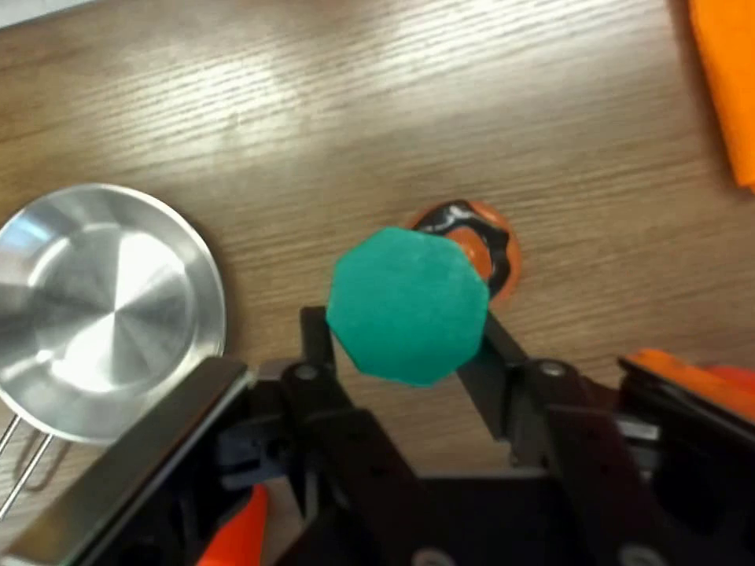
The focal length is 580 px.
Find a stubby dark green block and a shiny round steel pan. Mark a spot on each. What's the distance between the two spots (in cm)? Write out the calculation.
Stubby dark green block: pixel (408, 299), depth ≈ 14.6 cm
Shiny round steel pan: pixel (101, 314), depth ≈ 32.3 cm
Offset in the image plane ≈ 13.9 cm
Depth offset = 32.3 - 14.6 = 17.7 cm
Distance = sqrt(offset in the image plane^2 + depth offset^2) = sqrt(13.9^2 + 17.7^2) = 22.5 cm
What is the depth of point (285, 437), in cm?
11.9
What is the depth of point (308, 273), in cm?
31.3
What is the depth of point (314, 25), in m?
0.307
